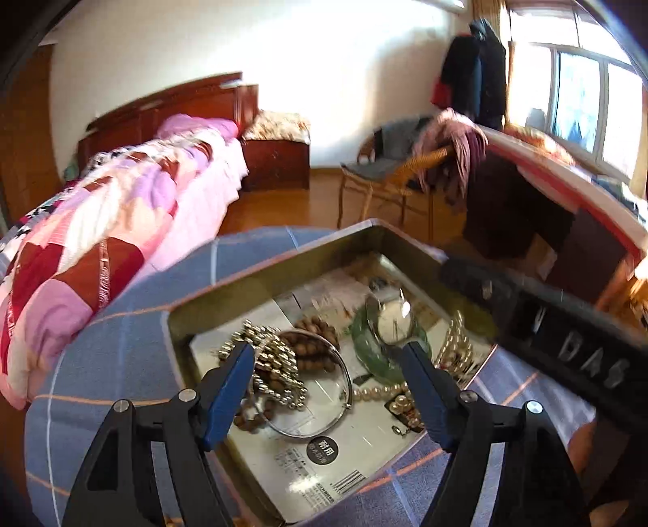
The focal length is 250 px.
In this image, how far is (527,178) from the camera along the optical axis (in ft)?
2.829

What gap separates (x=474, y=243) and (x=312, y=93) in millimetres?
1828

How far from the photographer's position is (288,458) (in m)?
0.122

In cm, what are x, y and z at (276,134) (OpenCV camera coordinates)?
(-38.7, -111.7, 165.7)

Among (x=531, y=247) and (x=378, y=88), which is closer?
(x=531, y=247)

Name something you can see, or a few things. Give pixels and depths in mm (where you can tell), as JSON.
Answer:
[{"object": "pearl strand", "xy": [380, 393]}, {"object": "tin box", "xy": [258, 276], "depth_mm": 186}, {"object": "metal beads", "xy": [276, 368], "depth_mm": 146}, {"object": "silver bangle", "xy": [324, 421]}]

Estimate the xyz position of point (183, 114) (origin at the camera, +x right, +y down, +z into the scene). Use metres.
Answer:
(-1.179, -1.358, 1.466)

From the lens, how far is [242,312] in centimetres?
19.8

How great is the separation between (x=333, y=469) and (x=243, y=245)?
0.242 metres

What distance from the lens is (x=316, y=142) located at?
2090 mm

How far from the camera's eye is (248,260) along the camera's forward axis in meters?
0.257

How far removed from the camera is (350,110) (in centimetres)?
191.7

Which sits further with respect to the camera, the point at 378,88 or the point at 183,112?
the point at 378,88

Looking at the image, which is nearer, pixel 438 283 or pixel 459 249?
pixel 438 283

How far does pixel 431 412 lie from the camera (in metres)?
0.075

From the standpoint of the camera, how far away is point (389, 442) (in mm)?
130

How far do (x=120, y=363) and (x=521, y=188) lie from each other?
163.5 cm

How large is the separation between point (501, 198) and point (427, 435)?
1459 millimetres
